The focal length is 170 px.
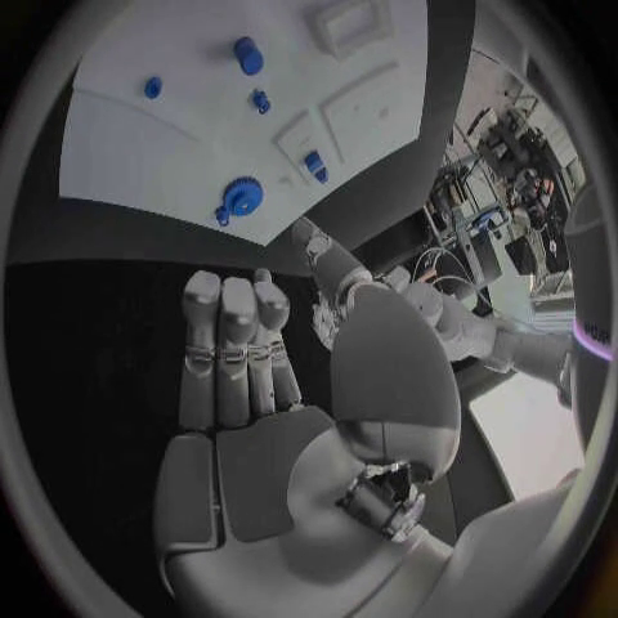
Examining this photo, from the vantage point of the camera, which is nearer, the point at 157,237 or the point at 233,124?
the point at 233,124

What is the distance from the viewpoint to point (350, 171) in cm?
28.5

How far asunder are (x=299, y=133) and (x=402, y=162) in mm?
266

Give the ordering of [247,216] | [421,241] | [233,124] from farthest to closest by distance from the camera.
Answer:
[421,241]
[247,216]
[233,124]

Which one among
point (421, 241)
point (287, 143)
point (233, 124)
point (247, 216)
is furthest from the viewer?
point (421, 241)

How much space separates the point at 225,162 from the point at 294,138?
0.09 m

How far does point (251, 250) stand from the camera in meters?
0.41

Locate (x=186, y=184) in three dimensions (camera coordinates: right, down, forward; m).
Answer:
(-0.150, -0.127, 0.169)

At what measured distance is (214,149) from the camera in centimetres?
15.1

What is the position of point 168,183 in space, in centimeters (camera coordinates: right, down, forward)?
(-16.5, -12.2, 15.1)

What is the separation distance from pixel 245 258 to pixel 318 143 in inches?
11.84

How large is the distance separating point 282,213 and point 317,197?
3.01 inches

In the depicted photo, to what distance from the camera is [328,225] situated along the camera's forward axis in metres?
0.46

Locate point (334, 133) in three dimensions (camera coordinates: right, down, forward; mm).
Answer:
(41, -192, 189)

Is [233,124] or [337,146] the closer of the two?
[233,124]

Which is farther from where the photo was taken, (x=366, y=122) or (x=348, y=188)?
(x=348, y=188)

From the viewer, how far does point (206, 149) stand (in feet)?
0.48

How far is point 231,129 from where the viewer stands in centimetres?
13.9

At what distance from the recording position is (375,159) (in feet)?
0.86

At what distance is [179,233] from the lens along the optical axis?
0.786 feet

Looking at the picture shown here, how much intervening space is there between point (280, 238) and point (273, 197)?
149 mm

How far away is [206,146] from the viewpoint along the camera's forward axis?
14.1cm

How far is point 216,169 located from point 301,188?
0.510ft
